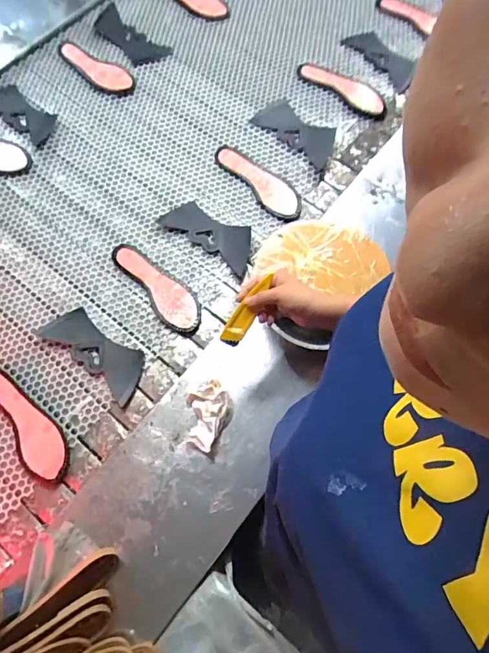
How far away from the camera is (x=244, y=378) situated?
751mm

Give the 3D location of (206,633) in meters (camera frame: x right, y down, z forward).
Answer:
(-0.055, 0.448, 0.625)

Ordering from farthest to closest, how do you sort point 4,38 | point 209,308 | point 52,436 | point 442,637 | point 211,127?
point 4,38, point 211,127, point 209,308, point 52,436, point 442,637

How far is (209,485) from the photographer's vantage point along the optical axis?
69.7cm

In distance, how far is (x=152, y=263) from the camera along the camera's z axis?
2.841 ft

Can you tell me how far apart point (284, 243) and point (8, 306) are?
542 millimetres

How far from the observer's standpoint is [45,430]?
0.74 m

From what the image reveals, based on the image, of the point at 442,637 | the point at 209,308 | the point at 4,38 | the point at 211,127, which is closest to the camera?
the point at 442,637

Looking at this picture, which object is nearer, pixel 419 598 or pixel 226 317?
pixel 419 598

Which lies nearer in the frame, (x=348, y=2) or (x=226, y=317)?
(x=226, y=317)

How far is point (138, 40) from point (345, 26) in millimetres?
512

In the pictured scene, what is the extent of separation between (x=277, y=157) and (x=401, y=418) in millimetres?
802

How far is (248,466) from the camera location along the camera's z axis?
0.71 metres

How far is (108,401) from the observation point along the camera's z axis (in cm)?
77.0

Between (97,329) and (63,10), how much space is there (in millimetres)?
864

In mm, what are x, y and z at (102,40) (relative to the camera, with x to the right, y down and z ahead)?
(-341, -687, 1028)

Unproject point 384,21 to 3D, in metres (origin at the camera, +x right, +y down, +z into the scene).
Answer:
(0.345, -0.751, 1.052)

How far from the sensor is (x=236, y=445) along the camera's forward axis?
28.26 inches

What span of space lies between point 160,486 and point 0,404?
0.33 metres

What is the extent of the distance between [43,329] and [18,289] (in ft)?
0.35

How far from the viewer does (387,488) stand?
23.6 centimetres

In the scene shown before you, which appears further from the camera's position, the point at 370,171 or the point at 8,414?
the point at 370,171

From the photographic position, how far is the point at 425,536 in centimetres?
20.6
